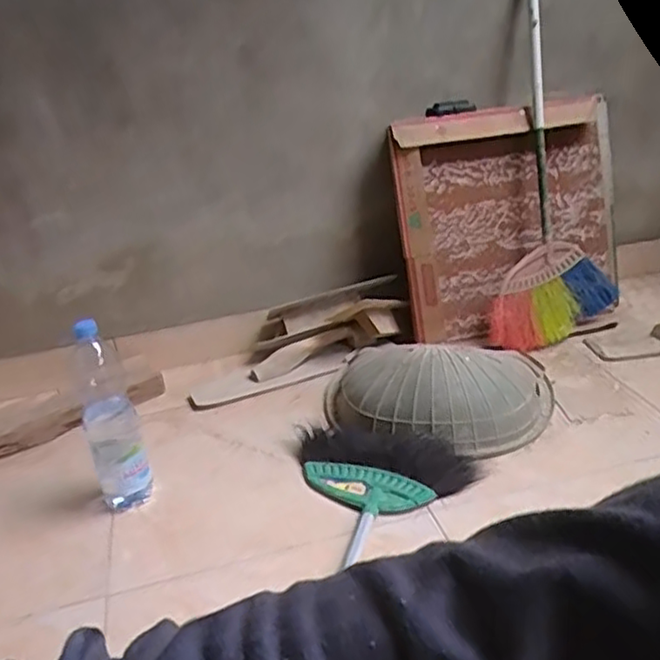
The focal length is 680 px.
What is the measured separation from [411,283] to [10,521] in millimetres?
931

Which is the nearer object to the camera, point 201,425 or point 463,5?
point 201,425

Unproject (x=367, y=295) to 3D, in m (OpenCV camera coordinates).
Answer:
(0.088, -0.080, 1.576)

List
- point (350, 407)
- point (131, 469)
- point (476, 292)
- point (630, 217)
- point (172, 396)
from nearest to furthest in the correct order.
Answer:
point (131, 469) < point (350, 407) < point (172, 396) < point (476, 292) < point (630, 217)

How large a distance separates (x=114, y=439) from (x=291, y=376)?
0.47 meters

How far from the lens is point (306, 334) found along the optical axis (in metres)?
1.55

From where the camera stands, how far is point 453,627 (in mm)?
156

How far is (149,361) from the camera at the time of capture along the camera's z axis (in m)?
1.53

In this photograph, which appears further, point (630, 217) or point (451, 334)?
point (630, 217)

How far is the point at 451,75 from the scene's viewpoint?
1567mm

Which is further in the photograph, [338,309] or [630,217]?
[630,217]

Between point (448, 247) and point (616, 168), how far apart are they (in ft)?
1.78

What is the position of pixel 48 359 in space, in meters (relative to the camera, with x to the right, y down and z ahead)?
(-0.623, 0.065, 1.499)

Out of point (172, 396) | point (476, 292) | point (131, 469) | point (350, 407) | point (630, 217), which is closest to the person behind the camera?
point (131, 469)

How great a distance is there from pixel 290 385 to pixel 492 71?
0.88 m

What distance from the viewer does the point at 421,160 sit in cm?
154.4

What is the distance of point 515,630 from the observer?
146 millimetres

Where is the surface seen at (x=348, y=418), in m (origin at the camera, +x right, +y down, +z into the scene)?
(0.034, 0.163, 1.246)

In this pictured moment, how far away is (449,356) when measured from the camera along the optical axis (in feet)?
4.01

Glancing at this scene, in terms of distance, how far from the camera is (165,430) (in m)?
1.32

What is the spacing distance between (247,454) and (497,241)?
2.608 feet

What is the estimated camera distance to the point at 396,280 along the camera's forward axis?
158.8cm

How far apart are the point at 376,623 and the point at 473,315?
1.45 meters
